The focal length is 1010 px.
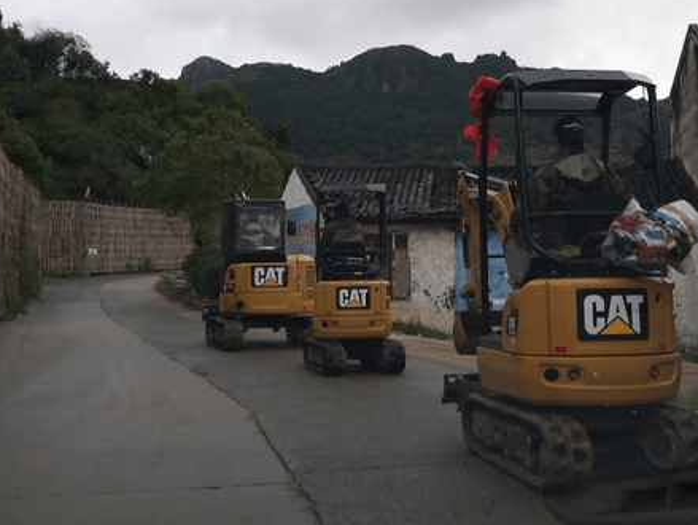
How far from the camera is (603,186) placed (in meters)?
7.24

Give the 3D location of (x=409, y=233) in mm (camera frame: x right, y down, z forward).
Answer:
(1500, -737, 25089)

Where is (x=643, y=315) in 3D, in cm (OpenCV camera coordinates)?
(195, 35, 672)

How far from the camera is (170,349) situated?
18141 millimetres

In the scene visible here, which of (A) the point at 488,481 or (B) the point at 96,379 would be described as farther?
(B) the point at 96,379

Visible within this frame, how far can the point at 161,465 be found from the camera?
7801mm

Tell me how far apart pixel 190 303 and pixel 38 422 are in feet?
69.4

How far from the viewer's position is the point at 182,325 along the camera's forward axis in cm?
2396

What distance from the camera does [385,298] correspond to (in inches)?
551

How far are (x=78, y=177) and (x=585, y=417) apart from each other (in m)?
52.1

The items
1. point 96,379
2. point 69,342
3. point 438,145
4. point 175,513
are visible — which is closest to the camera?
point 175,513

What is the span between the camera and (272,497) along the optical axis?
6.78 metres

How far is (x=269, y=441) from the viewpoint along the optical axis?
884cm

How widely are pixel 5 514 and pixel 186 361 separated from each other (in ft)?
31.3

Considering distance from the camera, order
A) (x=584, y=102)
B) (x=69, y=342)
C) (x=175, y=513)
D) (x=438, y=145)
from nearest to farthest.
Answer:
(x=175, y=513) → (x=584, y=102) → (x=69, y=342) → (x=438, y=145)

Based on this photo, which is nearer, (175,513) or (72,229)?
(175,513)

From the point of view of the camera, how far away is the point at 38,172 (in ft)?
167

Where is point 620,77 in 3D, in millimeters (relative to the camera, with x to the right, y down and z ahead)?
(1949, -1326, 7142)

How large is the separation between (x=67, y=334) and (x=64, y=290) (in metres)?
16.9

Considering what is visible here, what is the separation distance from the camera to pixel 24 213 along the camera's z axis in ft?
106

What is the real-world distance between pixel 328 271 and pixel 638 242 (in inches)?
338

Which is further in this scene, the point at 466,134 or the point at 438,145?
the point at 438,145

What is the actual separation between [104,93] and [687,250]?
62.6 m
